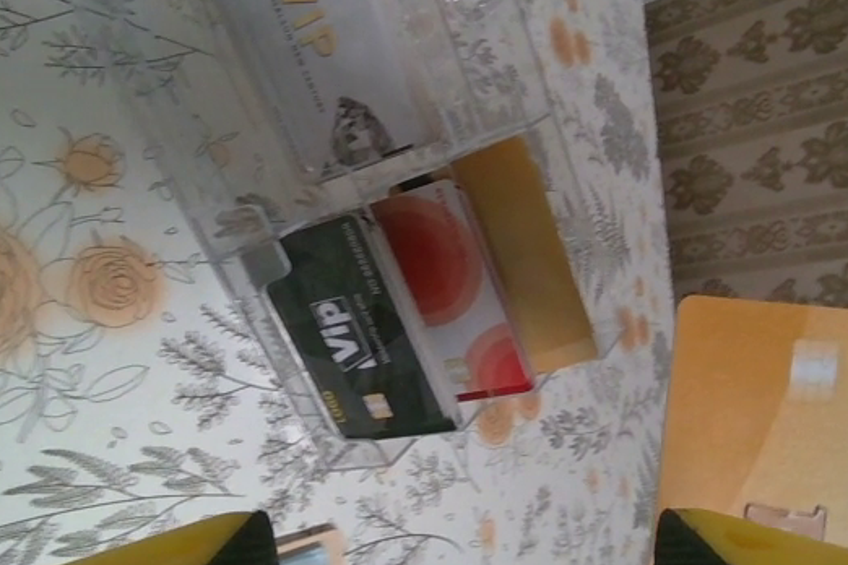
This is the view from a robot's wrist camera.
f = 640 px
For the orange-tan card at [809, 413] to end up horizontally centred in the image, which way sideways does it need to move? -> left
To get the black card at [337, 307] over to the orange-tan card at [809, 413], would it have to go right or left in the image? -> right
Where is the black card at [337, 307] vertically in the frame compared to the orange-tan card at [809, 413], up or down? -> up
